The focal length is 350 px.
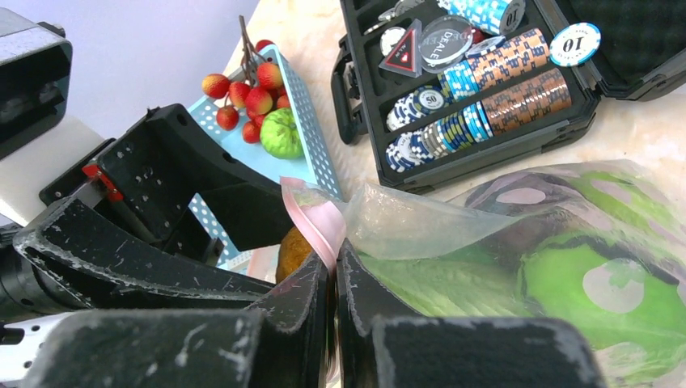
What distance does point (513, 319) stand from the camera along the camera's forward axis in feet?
0.11

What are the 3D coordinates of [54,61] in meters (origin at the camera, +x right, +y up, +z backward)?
(-0.115, 0.054, -0.137)

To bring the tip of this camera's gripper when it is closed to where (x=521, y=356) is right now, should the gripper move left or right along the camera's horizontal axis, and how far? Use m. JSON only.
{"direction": "right", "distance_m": 0.020}

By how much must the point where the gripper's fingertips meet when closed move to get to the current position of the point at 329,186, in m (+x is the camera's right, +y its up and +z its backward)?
(-0.012, 0.033, -0.275)

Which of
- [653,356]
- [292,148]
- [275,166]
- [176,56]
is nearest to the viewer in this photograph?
[653,356]

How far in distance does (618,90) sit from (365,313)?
0.33 m

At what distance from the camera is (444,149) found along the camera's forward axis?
13.72 inches

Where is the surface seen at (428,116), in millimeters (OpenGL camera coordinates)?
(91, 85, -375)

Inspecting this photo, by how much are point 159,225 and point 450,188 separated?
303mm

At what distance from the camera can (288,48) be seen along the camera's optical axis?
619 millimetres

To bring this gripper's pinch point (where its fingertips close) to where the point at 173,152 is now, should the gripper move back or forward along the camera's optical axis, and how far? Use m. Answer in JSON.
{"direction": "forward", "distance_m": 0.042}

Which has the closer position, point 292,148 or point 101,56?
point 292,148

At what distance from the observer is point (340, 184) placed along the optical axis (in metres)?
0.47

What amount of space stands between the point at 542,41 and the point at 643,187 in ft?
0.51

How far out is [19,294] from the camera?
0.558 ft

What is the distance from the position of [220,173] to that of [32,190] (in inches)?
3.16

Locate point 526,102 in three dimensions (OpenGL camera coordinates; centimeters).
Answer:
(16.5, 8.5, -31.2)

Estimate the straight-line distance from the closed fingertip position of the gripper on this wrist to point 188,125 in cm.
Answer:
11.0

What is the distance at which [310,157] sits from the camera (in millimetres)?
409

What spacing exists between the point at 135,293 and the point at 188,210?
0.270ft

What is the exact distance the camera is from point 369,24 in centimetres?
47.7

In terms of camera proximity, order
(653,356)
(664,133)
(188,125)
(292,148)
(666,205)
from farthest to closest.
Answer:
(292,148) → (664,133) → (666,205) → (653,356) → (188,125)

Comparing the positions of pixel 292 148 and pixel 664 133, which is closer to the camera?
pixel 664 133

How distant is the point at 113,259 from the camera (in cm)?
12.5

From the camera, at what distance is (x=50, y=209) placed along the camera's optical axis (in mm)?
130

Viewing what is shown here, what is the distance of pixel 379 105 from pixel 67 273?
35.0 centimetres

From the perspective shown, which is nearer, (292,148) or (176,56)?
(292,148)
